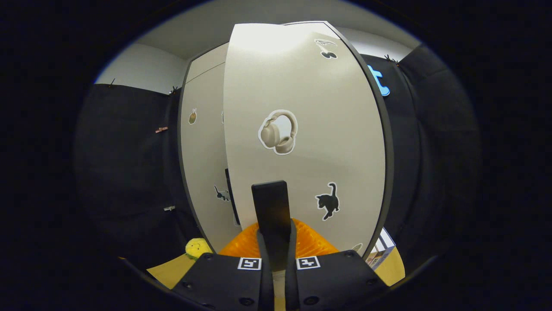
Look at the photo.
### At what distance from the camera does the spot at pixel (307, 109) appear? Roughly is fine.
I'd say 0.13m.

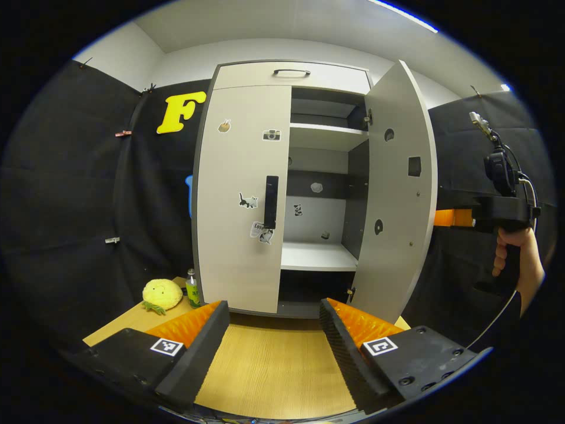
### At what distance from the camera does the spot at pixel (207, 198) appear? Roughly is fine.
I'd say 0.50m.

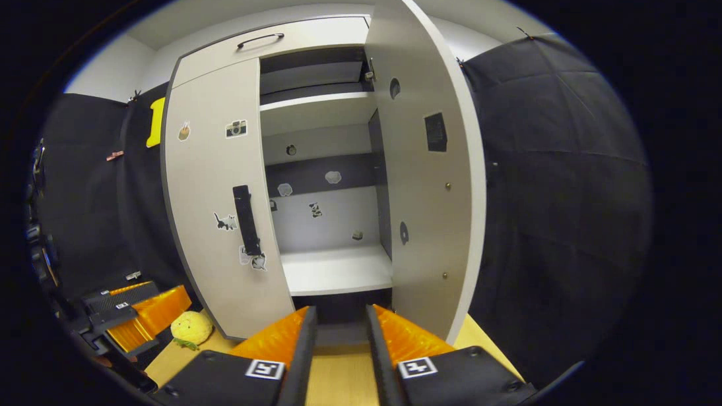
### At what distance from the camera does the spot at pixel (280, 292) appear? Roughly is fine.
I'd say 0.42m.

